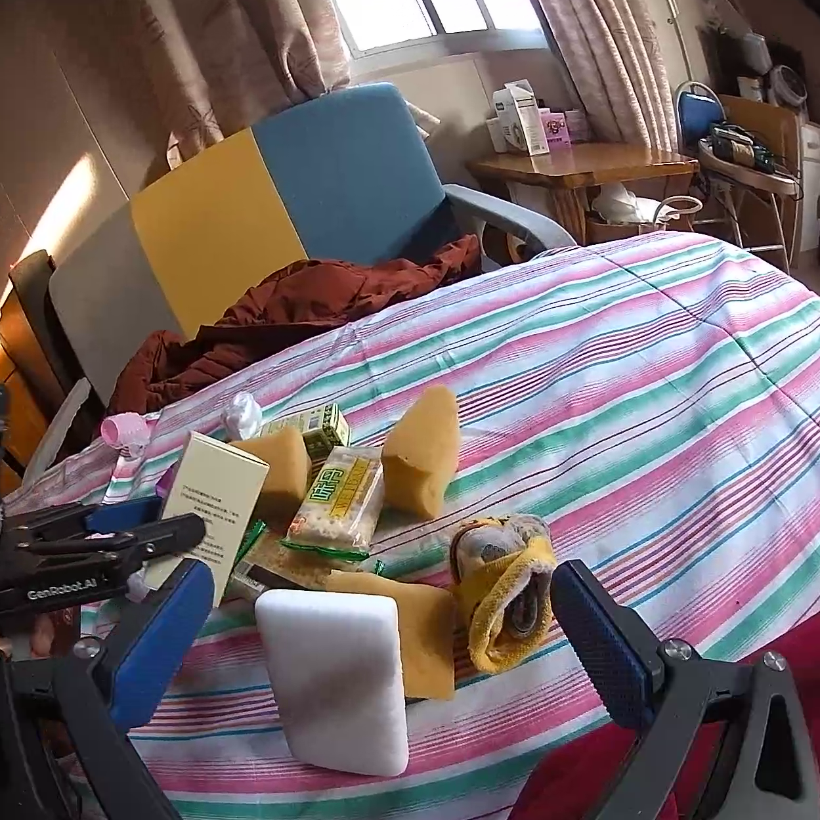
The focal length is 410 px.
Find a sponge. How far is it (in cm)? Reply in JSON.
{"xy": [421, 450], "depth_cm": 22.8}
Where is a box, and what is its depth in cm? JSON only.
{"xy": [522, 112], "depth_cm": 78.5}
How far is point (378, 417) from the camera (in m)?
0.348
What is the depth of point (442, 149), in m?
1.022
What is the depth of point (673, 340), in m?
0.287
